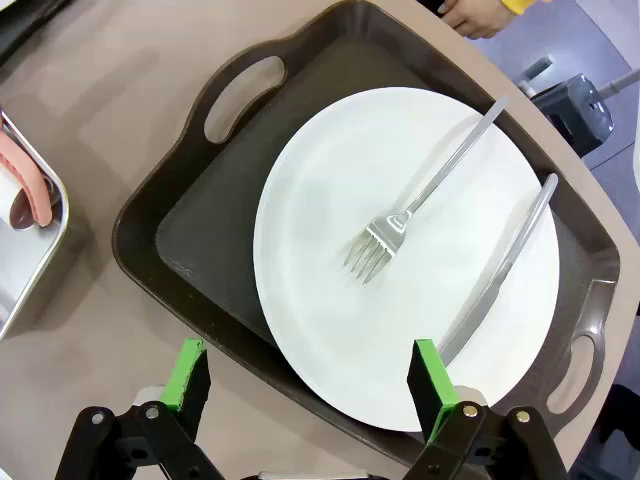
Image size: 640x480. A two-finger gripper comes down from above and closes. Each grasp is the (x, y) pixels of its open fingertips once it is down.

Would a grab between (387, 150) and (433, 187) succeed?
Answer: No

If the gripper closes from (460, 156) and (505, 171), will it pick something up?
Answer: No

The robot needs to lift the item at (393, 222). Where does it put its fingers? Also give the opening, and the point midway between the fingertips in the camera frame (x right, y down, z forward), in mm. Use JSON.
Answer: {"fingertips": [[433, 152], [459, 177]], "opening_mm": 29, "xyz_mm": [99, -65, 271]}

